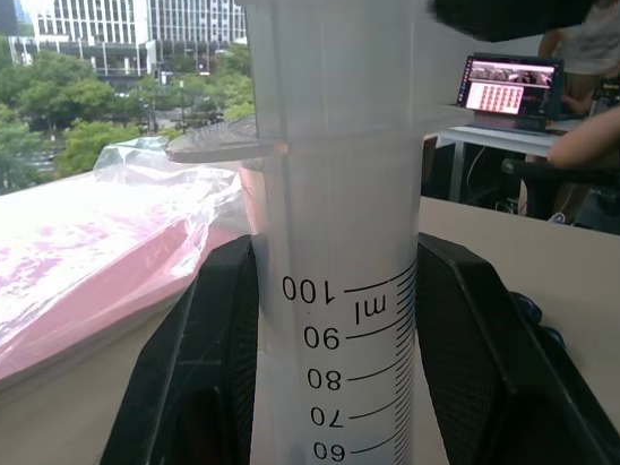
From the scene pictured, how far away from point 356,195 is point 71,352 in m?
0.252

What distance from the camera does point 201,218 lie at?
1.326 feet

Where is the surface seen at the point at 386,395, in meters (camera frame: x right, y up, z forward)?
(0.016, -0.034, 0.094)

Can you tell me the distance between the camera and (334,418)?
9.3 centimetres

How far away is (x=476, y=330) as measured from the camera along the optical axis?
66 millimetres

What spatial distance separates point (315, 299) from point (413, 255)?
2.1 centimetres

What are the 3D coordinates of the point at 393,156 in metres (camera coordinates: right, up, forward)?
(0.014, 0.013, 0.078)

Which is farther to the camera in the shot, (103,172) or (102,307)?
(103,172)

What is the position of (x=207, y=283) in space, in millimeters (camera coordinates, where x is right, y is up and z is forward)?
(-18, -9, 78)

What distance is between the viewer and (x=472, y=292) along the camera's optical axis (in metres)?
0.072

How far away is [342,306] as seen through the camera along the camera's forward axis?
83 millimetres

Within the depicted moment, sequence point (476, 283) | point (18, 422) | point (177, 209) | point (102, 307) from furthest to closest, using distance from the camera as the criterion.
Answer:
point (177, 209), point (102, 307), point (18, 422), point (476, 283)

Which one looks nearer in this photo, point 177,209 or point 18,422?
point 18,422

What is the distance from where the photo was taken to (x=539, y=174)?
3.261 ft

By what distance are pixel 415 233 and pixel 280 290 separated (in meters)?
0.029

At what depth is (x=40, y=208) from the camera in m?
0.421

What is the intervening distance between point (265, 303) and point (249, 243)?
1.3 centimetres

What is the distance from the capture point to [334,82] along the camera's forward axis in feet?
0.240

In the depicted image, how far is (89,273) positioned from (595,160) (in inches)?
39.22

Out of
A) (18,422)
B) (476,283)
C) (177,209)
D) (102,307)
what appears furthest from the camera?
(177,209)

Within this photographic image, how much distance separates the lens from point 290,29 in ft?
0.235

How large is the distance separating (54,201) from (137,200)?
0.084m

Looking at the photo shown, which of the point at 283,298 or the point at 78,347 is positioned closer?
the point at 283,298
